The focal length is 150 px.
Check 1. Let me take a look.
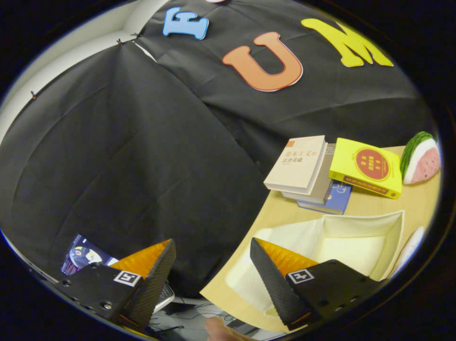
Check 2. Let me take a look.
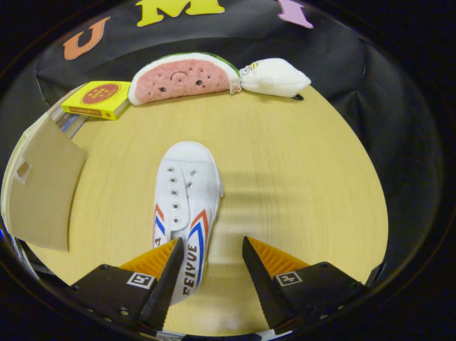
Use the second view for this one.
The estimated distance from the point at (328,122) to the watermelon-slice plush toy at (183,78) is 41 cm.
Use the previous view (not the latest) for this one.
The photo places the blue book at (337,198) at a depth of 37 cm.
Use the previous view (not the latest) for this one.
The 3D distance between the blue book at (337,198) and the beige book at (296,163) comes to 20 cm.
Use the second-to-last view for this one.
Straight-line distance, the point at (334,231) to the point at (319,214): 14 cm.
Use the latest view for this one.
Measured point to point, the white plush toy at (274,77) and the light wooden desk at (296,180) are 29 cm apart.
